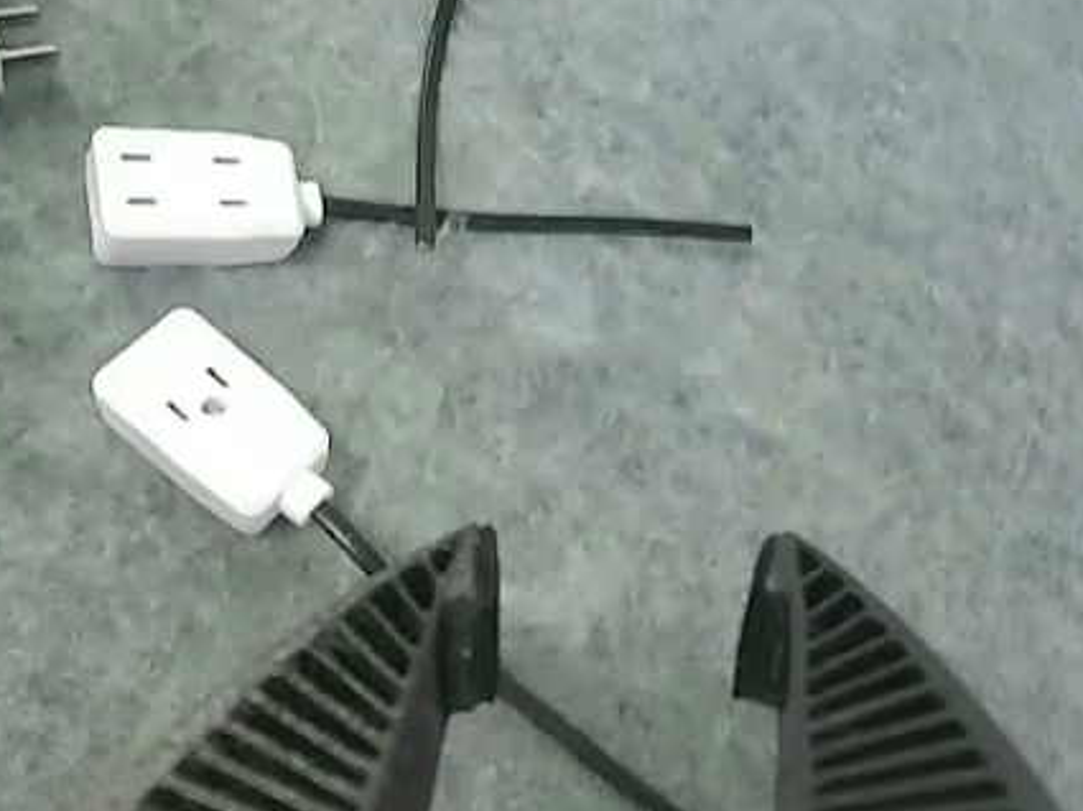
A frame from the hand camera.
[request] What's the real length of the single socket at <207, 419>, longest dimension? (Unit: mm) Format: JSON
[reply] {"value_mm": 56}
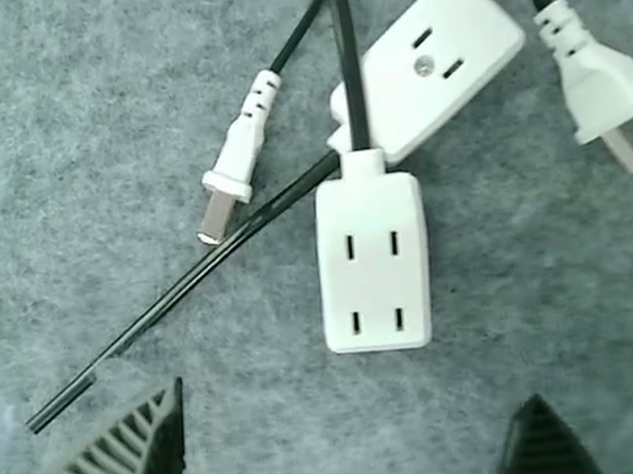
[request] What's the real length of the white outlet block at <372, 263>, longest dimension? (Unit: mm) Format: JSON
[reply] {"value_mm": 55}
